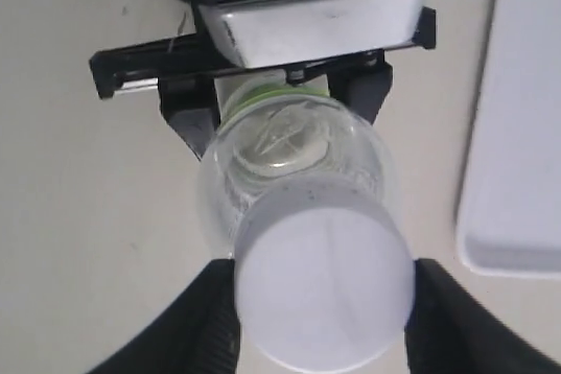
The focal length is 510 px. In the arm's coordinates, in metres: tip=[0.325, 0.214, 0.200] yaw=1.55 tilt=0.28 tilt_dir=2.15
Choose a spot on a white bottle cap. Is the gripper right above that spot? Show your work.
White bottle cap: at (325, 264)
Going straight down, the gripper lands at: (234, 137)
Gap right in the picture ≈ -0.004 m
Gap up in the picture ≈ 0.015 m, after correcting for the viewing angle (in raw pixels, the point is below the landing spot)
Picture right, in the arm's axes = (cos(yaw), sin(yaw)) = (cos(1.55), sin(1.55)) = (0.021, 1.000)
Picture up, in the arm's axes = (-sin(yaw), cos(yaw)) = (-1.000, 0.021)
Move = gap right × picture right + gap up × picture up = -0.004 × (0.021, 1.000) + 0.015 × (-1.000, 0.021) = (-0.015, -0.004) m
New position = tip + move = (0.325, 0.214) + (-0.015, -0.004) = (0.310, 0.210) m
Length of the move = √((-0.015)² + (-0.004)²) = 0.016 m
Lined up (within 0.02 m)? 0.016 < 0.02, so yes
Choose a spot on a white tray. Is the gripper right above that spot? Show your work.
White tray: at (557, 199)
Going straight down, the gripper lands at: (234, 137)
Gap right in the picture ≈ 0.259 m
Gap up in the picture ≈ -0.057 m
Picture right, in the arm's axes = (cos(yaw), sin(yaw)) = (cos(1.55), sin(1.55)) = (0.021, 1.000)
Picture up, in the arm's axes = (-sin(yaw), cos(yaw)) = (-1.000, 0.021)
Move = gap right × picture right + gap up × picture up = 0.259 × (0.021, 1.000) + (-0.057) × (-1.000, 0.021) = (0.062, 0.258) m
New position = tip + move = (0.325, 0.214) + (0.062, 0.258) = (0.387, 0.472) m
Length of the move = √(0.062² + 0.258²) = 0.265 m
Lined up (within 0.02 m)? 0.265 ≥ 0.02, so no
